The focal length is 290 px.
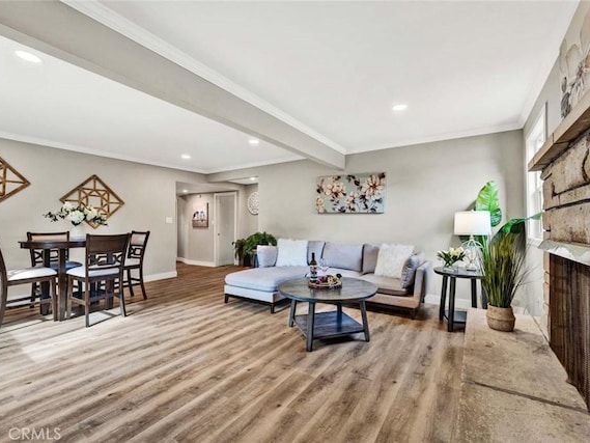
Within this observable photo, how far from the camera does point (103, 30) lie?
1866mm

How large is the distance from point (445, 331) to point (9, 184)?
6024 millimetres

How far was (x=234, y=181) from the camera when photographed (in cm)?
700

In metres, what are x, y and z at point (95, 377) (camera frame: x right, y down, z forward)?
(-1.48, 1.16, 2.24)

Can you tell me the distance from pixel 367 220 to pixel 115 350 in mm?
3642

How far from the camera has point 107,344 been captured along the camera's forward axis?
9.26 ft

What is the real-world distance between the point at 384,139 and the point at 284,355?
3301mm

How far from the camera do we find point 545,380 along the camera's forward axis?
1245 millimetres

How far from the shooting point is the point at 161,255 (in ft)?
20.2

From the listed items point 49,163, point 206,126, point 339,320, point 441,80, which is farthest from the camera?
point 49,163

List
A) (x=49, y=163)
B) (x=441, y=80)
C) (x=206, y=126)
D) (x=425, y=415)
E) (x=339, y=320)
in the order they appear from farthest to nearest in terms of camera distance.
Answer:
(x=49, y=163) → (x=206, y=126) → (x=339, y=320) → (x=441, y=80) → (x=425, y=415)

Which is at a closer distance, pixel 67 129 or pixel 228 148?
pixel 67 129

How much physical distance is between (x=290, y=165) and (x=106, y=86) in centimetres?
327

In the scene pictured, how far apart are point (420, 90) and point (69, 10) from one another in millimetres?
2680

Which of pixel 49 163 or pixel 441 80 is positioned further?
pixel 49 163

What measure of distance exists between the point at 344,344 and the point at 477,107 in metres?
2.87

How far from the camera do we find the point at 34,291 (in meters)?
3.90

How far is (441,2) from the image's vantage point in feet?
5.41

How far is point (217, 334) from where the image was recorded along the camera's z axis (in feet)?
9.95

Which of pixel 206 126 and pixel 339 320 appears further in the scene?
pixel 206 126

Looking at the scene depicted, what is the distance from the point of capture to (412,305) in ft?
10.9

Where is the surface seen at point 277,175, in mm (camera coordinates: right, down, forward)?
(-336, -905, 5790)

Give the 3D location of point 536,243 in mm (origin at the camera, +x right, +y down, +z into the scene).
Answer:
(2389, 216, 2744)
